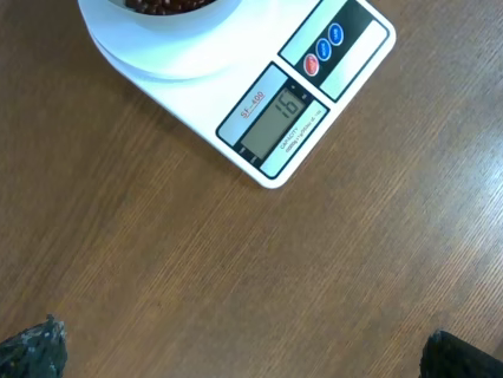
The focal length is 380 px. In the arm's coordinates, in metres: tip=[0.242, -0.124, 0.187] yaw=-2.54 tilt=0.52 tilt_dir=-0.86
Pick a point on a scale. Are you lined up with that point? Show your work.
Scale: at (296, 100)
Going straight down, the gripper lands at: (263, 274)
Gap right in the image: about 0.024 m
Gap up in the image: about 0.128 m
Image right, in the arm's axes = (cos(yaw), sin(yaw)) = (cos(-2.54), sin(-2.54)) = (-0.824, -0.566)
Image up, in the arm's axes = (-sin(yaw), cos(yaw)) = (0.566, -0.824)
Move = gap right * image right + gap up * image up = 0.024 * (-0.824, -0.566) + 0.128 * (0.566, -0.824) = (0.053, -0.119) m
New position = tip + move = (0.242, -0.124) + (0.053, -0.119) = (0.295, -0.243) m
Distance to move = sqrt(0.053^2 + (-0.119)^2) = 0.130 m
Lined up (within 0.02 m)? 0.130 >= 0.02, so no
